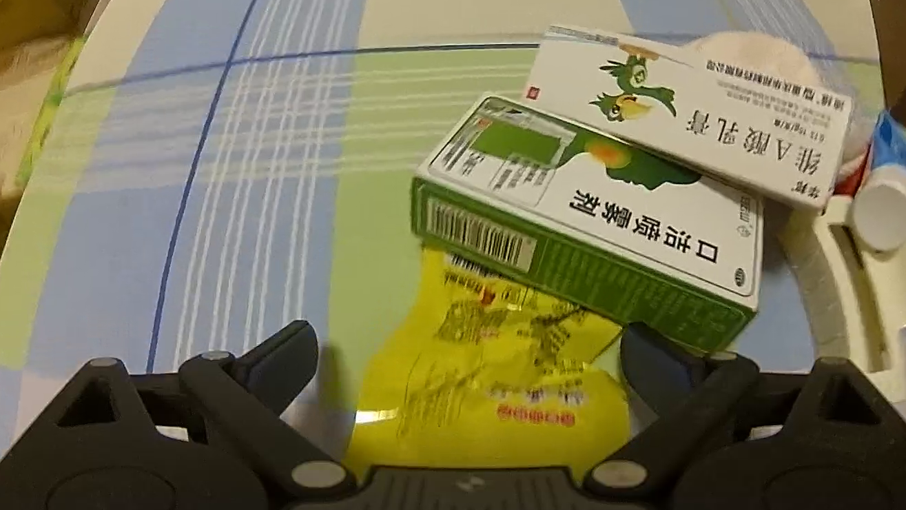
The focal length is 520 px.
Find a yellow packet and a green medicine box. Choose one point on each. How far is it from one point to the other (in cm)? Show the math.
Yellow packet: at (486, 375), depth ≈ 14.9 cm
Green medicine box: at (578, 213), depth ≈ 15.4 cm
Gap in the image plane ≈ 5.6 cm
Depth gap = 15.4 − 14.9 = 0.5 cm
Total distance = √(gap in the image plane² + depth gap²) = √(5.6² + 0.5²) = 5.6 cm
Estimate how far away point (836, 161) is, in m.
0.132
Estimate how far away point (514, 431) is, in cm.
13.8
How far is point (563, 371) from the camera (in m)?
0.150
